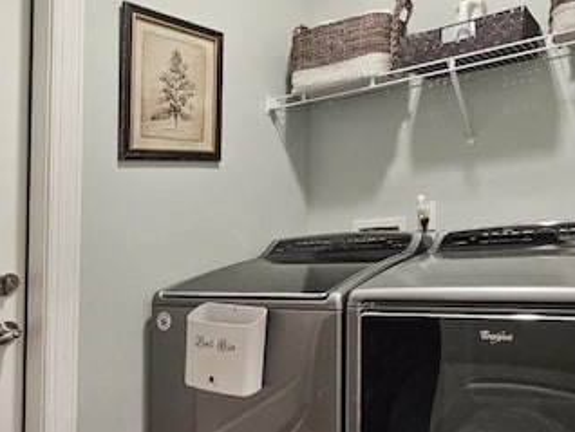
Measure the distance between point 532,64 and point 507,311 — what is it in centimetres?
121

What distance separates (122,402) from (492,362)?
119cm

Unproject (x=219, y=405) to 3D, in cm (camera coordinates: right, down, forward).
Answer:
(-19, 58, 146)

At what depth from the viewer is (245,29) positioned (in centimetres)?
212

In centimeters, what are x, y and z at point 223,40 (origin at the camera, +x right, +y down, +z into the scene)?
(-22, -67, 201)

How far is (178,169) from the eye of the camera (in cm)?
183

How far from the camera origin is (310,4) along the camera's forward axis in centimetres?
248

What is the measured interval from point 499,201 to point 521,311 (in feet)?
3.12

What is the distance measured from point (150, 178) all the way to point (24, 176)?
0.35m

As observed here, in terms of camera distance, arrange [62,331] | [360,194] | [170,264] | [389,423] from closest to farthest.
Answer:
[389,423]
[62,331]
[170,264]
[360,194]

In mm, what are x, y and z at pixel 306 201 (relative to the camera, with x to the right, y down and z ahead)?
(117, -61, 2395)

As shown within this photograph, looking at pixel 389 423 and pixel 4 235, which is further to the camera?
pixel 4 235

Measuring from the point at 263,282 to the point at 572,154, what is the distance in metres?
1.22

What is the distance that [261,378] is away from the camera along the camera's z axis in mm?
1347

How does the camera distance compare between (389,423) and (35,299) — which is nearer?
(389,423)

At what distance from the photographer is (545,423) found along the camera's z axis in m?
0.92

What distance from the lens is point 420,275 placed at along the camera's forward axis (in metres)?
1.28

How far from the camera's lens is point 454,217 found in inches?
75.9

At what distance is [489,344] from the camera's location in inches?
39.5

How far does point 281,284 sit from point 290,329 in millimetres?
194

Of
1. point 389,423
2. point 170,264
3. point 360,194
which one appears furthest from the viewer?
point 360,194

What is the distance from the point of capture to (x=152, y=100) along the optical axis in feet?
5.77

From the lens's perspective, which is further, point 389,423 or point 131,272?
point 131,272
